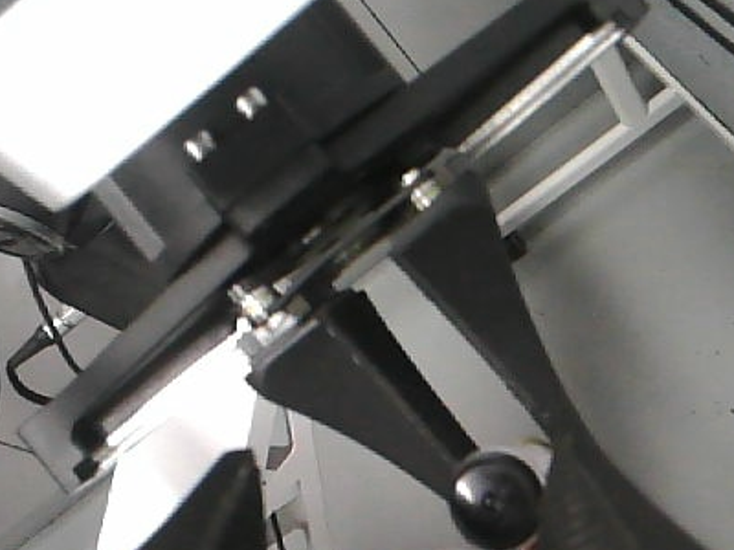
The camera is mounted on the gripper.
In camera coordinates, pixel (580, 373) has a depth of 121.4 centimetres.
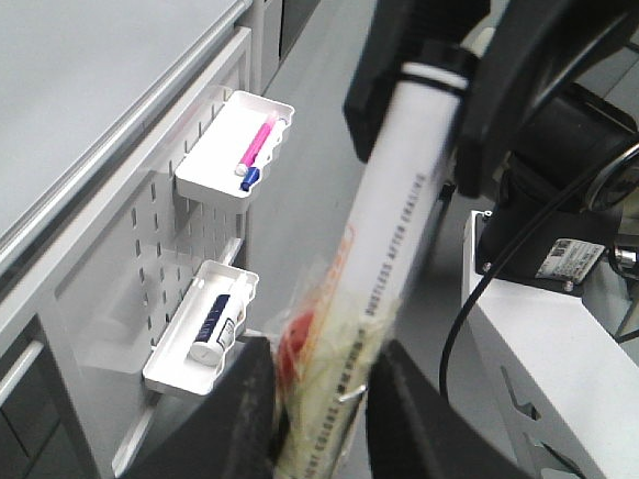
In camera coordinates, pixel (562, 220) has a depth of 42.1 centimetres.
